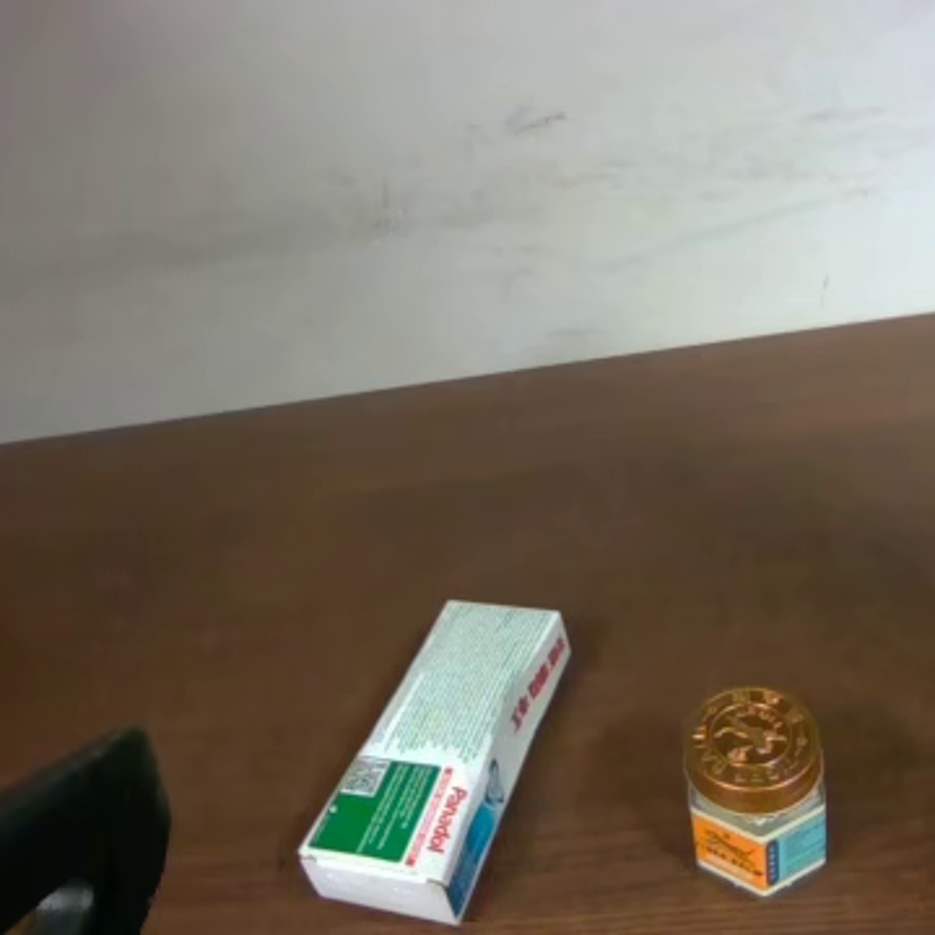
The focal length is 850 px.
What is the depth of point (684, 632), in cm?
35.9
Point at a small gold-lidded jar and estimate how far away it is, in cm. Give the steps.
Location: (751, 738)
Edges: (690, 795), (822, 788)
Span in pixels = √((822 − 690)² + (795 − 788)²) = 132 px
Real span ≈ 3.7 cm
Distance from the camera = focal length × real span / span in pixels = 850 × 3.7 / 132 = 23.8 cm
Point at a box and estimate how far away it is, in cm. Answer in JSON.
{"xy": [396, 847], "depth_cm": 25.1}
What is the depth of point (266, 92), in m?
0.54
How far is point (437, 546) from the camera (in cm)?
44.3
